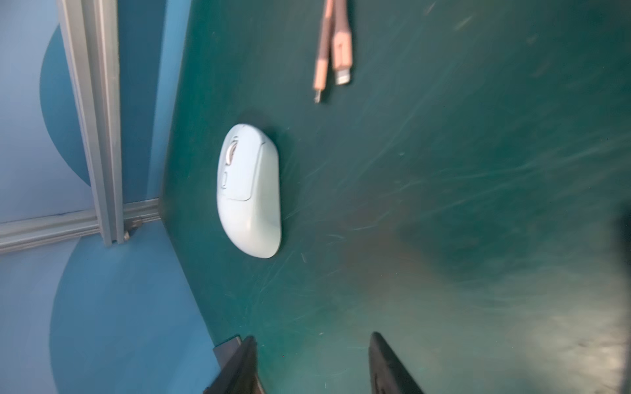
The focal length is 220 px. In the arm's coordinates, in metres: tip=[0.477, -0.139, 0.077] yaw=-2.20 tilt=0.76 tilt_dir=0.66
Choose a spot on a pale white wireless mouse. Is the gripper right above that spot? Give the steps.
Pale white wireless mouse: at (248, 192)
Going straight down, the gripper lands at: (378, 277)
Gap right in the picture: about -0.099 m
Gap up in the picture: about 0.042 m
Picture right, in the arm's axes = (cos(yaw), sin(yaw)) = (cos(-2.20), sin(-2.20)) = (-0.589, -0.808)
Picture up, in the arm's axes = (-sin(yaw), cos(yaw)) = (0.808, -0.589)
Move = gap right * picture right + gap up * picture up = -0.099 * (-0.589, -0.808) + 0.042 * (0.808, -0.589) = (0.092, 0.055) m
New position = tip + move = (0.477, -0.139) + (0.092, 0.055) = (0.569, -0.084) m
Distance to move = sqrt(0.092^2 + 0.055^2) = 0.107 m
Lined up (within 0.02 m)? 0.107 >= 0.02, so no
